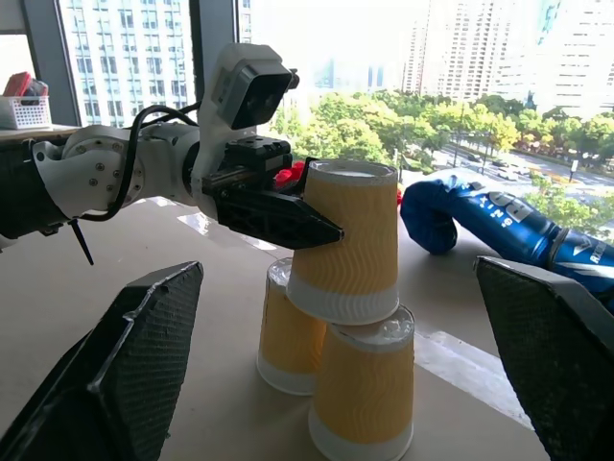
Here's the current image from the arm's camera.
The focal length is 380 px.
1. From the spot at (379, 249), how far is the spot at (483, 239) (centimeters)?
Close to 30 cm.
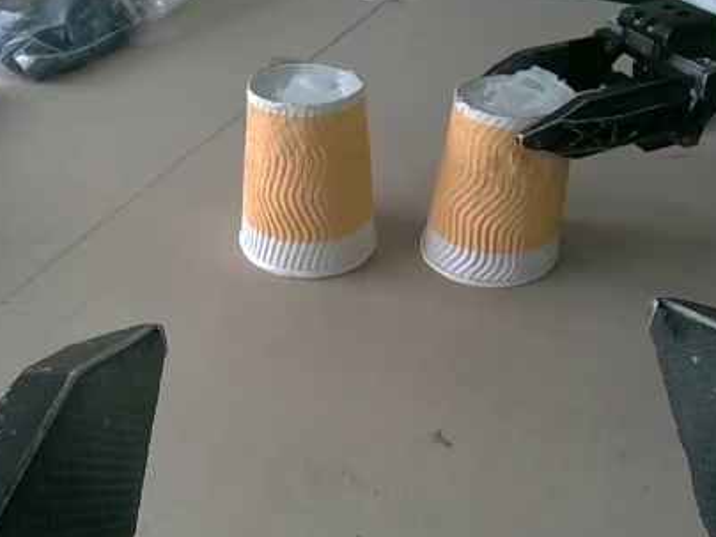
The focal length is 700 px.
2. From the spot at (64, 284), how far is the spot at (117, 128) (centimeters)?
Close to 16 cm.
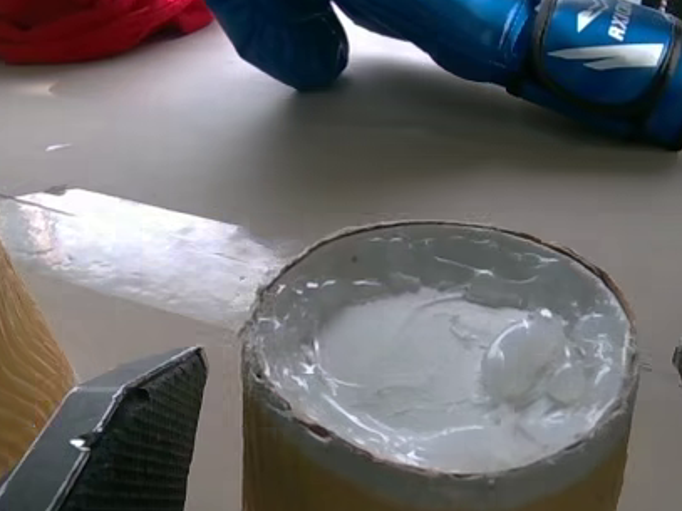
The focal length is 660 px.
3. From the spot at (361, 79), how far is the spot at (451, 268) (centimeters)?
Close to 34 cm.
